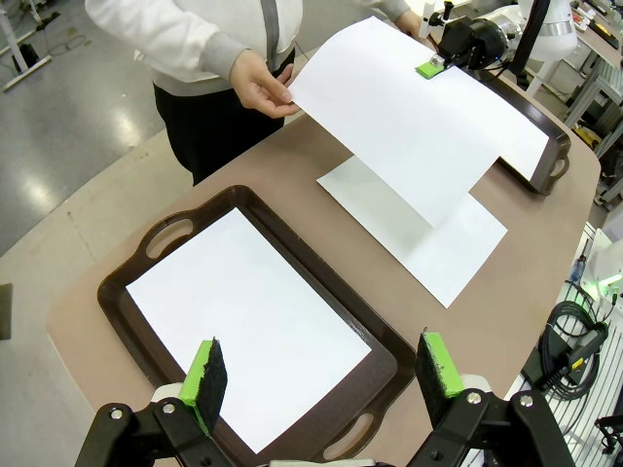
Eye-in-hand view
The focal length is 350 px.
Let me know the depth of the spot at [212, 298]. 47.7 centimetres.
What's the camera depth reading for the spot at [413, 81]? 44.0 centimetres.
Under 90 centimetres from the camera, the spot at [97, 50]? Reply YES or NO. NO.
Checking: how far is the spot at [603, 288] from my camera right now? 67.9 centimetres.
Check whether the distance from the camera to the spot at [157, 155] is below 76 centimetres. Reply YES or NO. NO.
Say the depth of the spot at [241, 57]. 46.1 centimetres.
